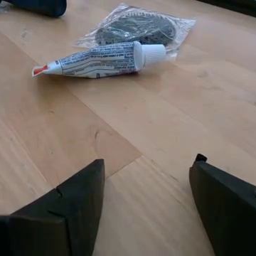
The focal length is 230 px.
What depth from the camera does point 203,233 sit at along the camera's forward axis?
0.093m

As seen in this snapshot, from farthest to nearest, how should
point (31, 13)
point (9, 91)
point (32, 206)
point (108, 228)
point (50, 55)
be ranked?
point (31, 13), point (50, 55), point (9, 91), point (108, 228), point (32, 206)

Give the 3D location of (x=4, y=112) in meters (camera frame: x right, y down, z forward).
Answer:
(-0.073, -0.009, 0.136)

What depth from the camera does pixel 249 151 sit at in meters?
0.130

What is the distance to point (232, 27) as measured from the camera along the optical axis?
0.915 ft

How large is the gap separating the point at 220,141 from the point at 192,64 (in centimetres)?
9.4

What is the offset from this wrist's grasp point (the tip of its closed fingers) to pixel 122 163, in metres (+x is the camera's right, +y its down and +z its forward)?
(-0.012, -0.002, 0.006)

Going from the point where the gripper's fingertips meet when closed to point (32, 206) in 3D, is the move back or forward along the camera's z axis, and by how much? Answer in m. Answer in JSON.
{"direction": "back", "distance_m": 0.046}

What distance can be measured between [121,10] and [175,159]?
228 mm

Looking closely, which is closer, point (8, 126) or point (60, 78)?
point (8, 126)

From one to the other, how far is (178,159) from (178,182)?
0.015 m

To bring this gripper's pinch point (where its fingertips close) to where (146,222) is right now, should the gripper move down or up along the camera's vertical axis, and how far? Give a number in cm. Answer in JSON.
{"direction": "down", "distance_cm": 1.9}

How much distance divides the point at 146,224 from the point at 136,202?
0.010 m

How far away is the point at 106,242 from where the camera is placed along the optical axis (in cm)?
8.7

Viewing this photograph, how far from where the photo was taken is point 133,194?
4.06 inches

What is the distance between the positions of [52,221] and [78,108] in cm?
10.1

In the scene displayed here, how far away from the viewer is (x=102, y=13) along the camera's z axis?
0.920 feet

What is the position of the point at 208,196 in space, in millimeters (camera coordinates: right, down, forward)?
(30, 26, 89)

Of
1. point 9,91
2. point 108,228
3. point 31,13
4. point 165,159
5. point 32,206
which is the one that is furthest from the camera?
point 31,13

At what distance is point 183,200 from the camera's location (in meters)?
0.103

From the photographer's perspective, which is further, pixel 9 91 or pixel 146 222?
pixel 9 91

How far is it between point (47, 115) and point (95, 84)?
46mm

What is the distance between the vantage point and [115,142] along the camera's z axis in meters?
0.126

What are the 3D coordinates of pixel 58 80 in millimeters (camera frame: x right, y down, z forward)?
(-50, -35, 168)

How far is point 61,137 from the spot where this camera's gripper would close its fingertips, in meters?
0.049

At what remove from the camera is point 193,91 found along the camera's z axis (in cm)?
17.2

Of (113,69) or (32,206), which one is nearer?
(32,206)
